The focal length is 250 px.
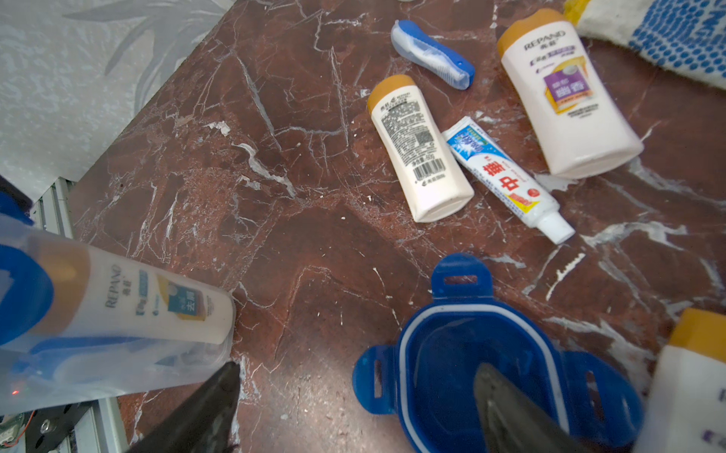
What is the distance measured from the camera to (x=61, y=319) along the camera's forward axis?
0.361ft

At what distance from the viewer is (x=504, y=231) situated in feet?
0.521

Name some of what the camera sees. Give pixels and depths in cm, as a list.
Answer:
- toothpaste tube [506, 180]: 15.4 cm
- gold cap [59, 288]: 11.1 cm
- loose blue lid [472, 353]: 14.1 cm
- toothbrush [432, 55]: 21.6 cm

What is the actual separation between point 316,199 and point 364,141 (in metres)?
0.064

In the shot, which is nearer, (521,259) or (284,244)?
(521,259)

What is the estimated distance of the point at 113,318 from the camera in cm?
12.8

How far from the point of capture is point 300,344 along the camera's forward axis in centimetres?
18.1

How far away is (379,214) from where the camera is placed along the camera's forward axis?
19.5 cm

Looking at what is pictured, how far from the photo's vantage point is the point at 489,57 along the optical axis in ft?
0.690

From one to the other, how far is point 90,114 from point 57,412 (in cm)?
43.7

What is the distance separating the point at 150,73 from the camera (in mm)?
460

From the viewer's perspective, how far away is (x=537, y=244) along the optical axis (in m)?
0.150

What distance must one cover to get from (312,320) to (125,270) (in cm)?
11.4

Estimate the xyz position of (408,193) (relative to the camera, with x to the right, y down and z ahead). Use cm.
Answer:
(3.6, -2.2, 17.0)

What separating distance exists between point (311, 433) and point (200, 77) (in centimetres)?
45.1

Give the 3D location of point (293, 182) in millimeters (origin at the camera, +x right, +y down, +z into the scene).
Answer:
(-58, -40, 239)

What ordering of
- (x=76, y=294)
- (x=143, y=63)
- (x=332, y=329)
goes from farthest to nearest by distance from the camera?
1. (x=143, y=63)
2. (x=332, y=329)
3. (x=76, y=294)

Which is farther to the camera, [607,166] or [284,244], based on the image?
[284,244]
